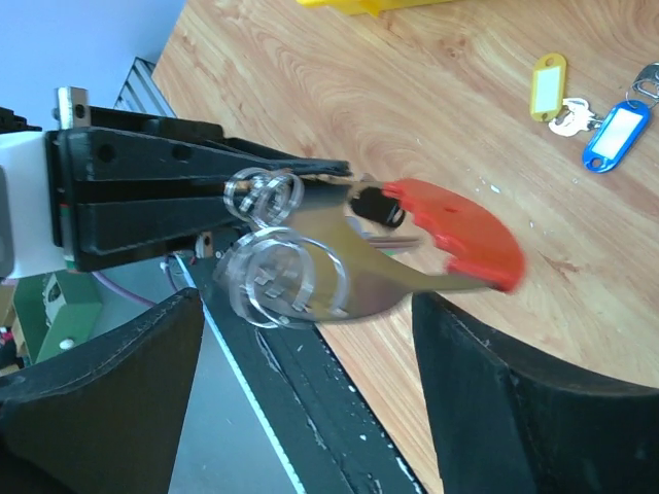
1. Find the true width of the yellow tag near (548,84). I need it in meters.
Somewhere near 0.022 meters.
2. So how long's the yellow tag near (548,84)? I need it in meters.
About 0.051 meters.
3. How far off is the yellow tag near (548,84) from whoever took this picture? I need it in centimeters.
It's roughly 31.3 centimeters from the lens.
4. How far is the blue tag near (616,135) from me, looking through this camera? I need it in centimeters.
Approximately 28.3 centimeters.
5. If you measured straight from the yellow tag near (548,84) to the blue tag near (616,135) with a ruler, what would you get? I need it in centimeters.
5.9 centimeters
